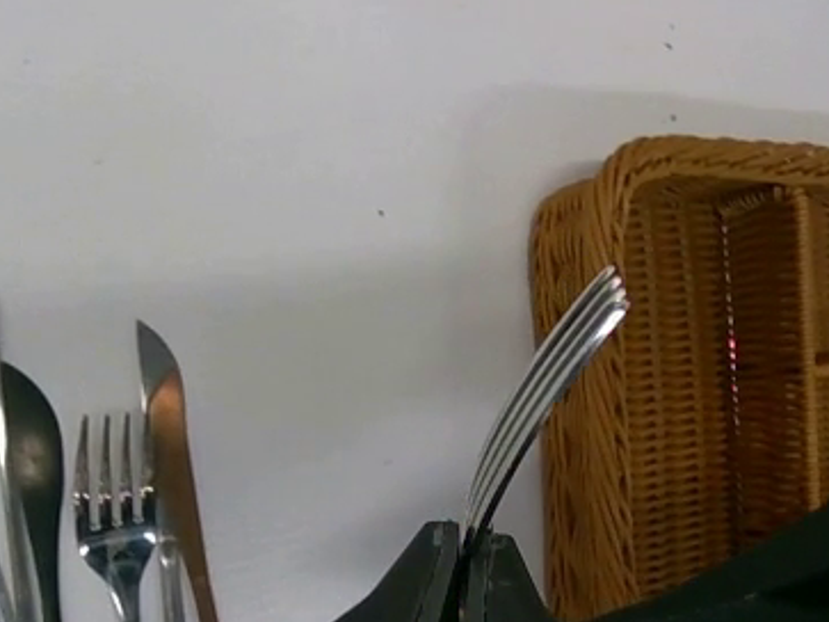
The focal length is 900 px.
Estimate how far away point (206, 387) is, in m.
0.320
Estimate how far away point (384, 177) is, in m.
0.356
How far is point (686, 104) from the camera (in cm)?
44.6
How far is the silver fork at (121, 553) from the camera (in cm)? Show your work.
Physical size ≈ 2.2 cm
Edge pixels: (84, 556), (152, 551)
Size in the image = √((152 - 84)² + (556 - 551)²) = 68 px
Depth = focal length · physical size / size in the image = 900 · 2.2 / 68 = 29.1 cm
